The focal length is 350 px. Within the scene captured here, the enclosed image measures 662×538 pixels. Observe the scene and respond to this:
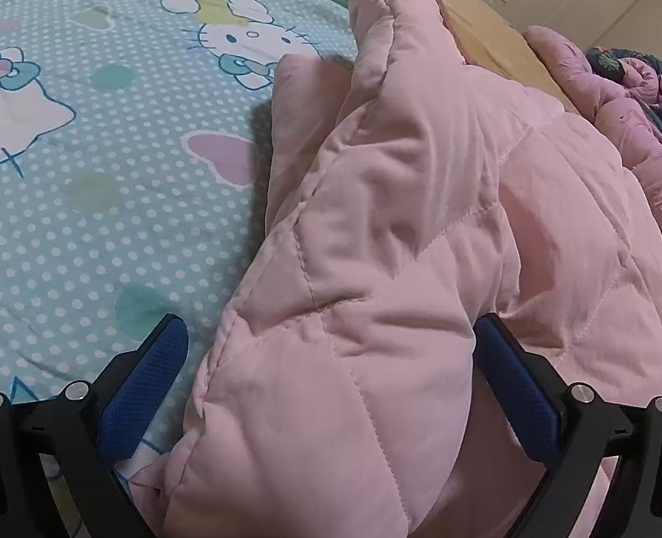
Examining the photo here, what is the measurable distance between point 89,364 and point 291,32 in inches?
9.43

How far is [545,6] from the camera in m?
1.566

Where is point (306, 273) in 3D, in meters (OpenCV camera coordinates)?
(-0.006, 0.001, 0.084)

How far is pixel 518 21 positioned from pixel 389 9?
2.665 m

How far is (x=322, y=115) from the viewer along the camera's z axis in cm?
13.1

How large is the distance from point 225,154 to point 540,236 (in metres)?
0.134

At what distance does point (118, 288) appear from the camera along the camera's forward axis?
99 millimetres

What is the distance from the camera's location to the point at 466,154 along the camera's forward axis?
10.0 centimetres

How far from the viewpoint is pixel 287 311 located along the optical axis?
0.274 ft

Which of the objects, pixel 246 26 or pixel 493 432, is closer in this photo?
pixel 493 432

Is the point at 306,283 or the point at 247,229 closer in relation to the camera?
the point at 306,283

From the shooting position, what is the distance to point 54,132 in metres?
0.102

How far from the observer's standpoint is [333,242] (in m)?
0.087

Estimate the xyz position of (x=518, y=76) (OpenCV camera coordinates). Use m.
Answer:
(0.382, -0.372, 0.540)

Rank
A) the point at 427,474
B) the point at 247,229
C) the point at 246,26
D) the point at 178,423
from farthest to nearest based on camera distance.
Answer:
the point at 246,26
the point at 247,229
the point at 178,423
the point at 427,474

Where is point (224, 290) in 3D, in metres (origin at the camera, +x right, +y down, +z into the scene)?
(-0.038, 0.008, 0.120)

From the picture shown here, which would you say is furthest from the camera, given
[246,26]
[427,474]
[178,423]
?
[246,26]

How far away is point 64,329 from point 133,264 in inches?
1.35

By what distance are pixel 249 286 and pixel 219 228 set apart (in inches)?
1.99

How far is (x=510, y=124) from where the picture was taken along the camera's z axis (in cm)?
12.6

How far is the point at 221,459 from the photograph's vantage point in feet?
0.219

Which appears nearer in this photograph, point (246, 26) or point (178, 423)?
point (178, 423)

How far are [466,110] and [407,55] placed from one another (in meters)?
0.028
